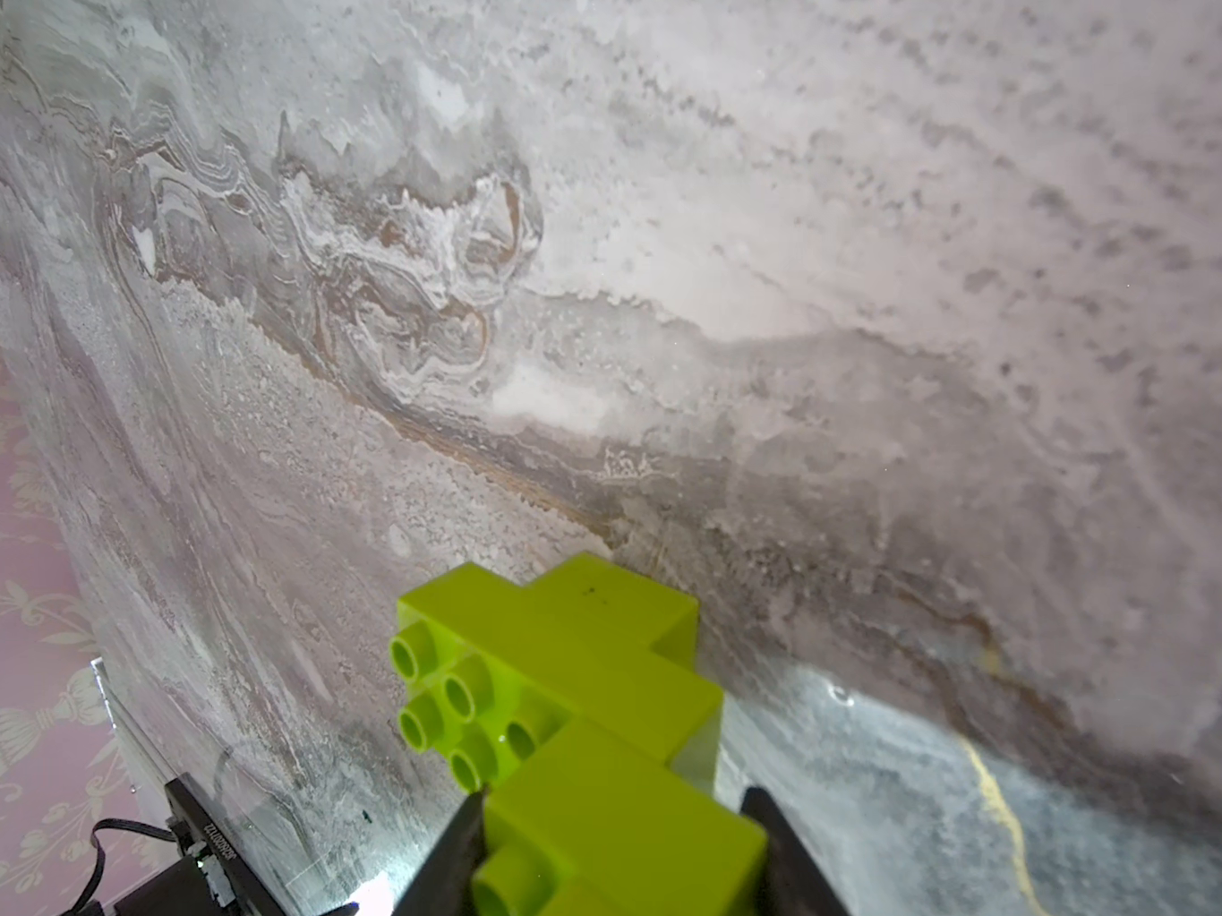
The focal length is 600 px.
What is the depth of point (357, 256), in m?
0.164
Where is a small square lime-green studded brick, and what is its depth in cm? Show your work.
Location: (592, 815)
Opposite edges: (485, 819), (758, 878)
Apparent span = sqrt((758 - 485)**2 + (878 - 819)**2) = 279 px
Physical span ~ 3.5 cm
Depth = focal length * physical span / apparent span = 600 * 3.5 / 279 = 7.5 cm
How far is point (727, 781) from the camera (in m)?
0.132
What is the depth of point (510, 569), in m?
0.159
